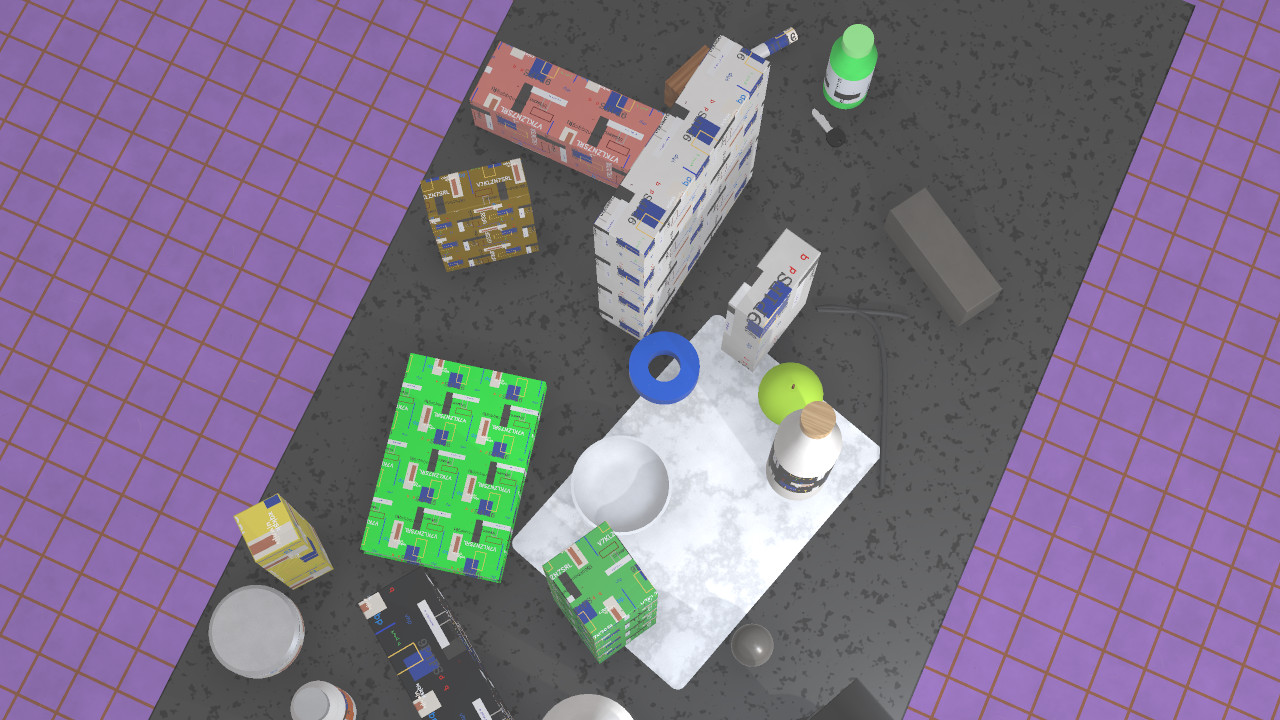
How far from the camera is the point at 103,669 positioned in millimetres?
2560

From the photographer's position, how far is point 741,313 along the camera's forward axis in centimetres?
170.5

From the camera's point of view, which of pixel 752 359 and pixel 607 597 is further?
pixel 752 359

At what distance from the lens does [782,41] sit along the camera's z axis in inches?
76.06

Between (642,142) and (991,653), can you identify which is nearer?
(642,142)

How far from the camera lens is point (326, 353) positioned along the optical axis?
2670 millimetres

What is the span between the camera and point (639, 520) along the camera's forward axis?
181.1cm

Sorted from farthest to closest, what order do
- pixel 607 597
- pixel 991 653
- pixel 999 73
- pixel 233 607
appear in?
pixel 991 653 → pixel 999 73 → pixel 233 607 → pixel 607 597

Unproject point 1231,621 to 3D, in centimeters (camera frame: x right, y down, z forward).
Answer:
(80.7, 35.7, 257.6)

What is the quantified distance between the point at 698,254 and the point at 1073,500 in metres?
0.97

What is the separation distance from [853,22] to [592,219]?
13.52 inches

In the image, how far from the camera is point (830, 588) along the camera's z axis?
180.6cm

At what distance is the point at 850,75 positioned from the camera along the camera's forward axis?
184.5 cm

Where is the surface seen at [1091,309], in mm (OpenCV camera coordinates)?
(642, -72, 2686)

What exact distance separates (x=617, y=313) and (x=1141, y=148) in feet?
4.00

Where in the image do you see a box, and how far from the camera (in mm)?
(680,188), 1603 mm

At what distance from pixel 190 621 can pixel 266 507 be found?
1009 millimetres

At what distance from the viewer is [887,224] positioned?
1877 millimetres
